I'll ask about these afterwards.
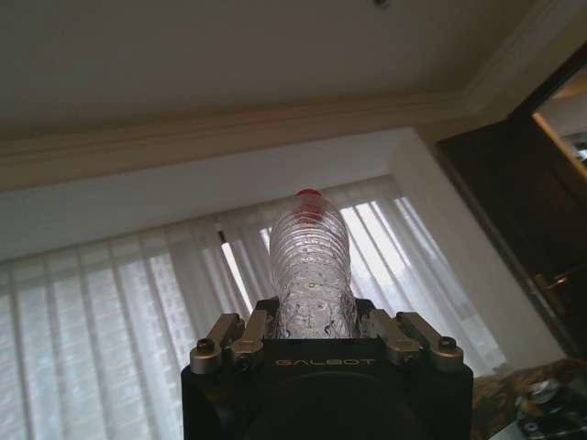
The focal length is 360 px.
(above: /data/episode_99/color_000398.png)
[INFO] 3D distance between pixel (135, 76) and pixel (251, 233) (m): 1.36
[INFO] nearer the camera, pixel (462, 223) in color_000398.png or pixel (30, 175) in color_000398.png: pixel (30, 175) in color_000398.png
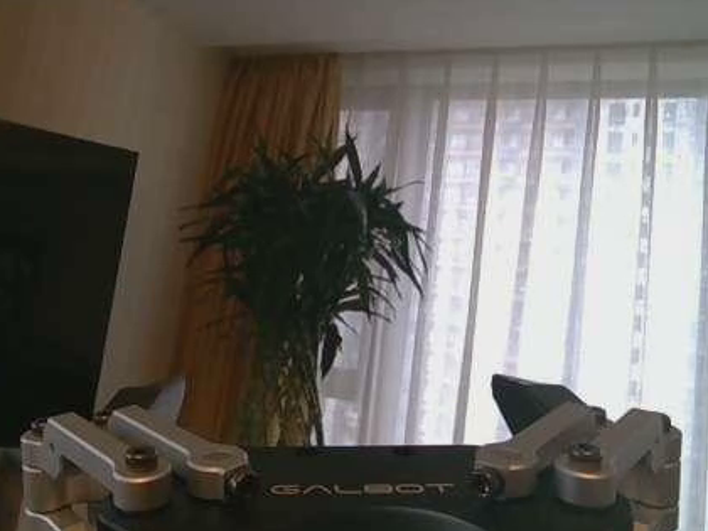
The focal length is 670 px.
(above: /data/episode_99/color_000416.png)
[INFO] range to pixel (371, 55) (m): 2.74
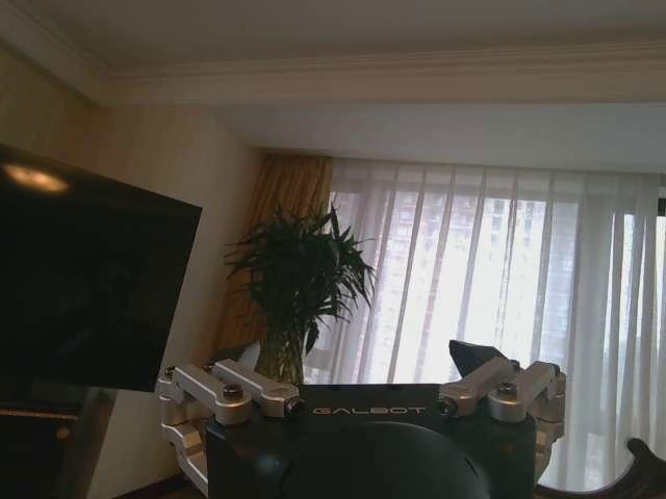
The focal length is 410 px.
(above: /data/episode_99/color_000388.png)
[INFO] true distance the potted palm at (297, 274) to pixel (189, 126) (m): 1.11
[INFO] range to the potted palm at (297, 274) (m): 1.88
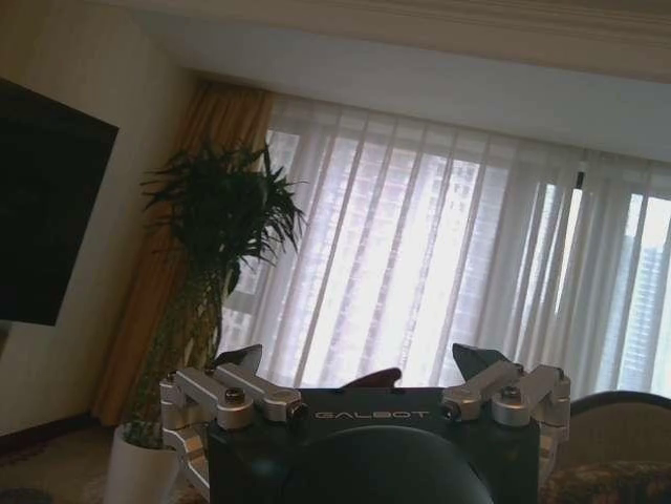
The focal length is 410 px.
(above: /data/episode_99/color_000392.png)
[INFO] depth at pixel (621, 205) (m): 2.38
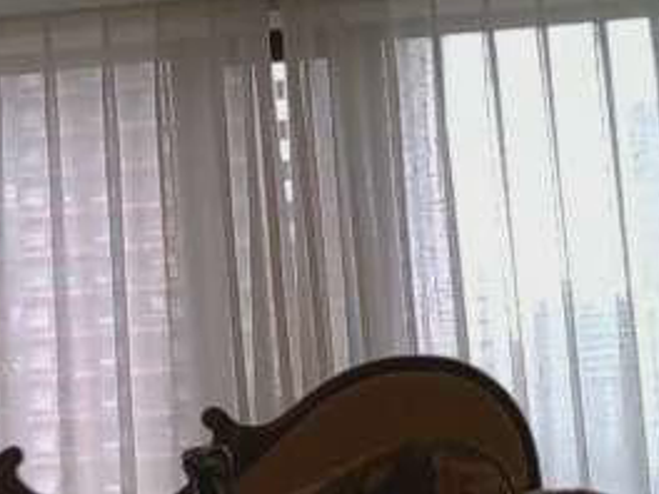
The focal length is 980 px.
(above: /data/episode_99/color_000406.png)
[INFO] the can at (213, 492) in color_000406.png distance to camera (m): 1.06
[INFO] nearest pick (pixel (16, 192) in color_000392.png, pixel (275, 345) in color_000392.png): pixel (16, 192) in color_000392.png
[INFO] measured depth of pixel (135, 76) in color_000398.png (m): 1.49
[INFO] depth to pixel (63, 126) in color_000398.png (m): 1.57
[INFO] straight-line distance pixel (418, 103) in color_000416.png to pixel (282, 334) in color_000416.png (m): 1.26
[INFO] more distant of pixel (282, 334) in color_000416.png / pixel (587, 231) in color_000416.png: pixel (587, 231) in color_000416.png
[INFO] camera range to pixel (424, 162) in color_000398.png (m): 2.38
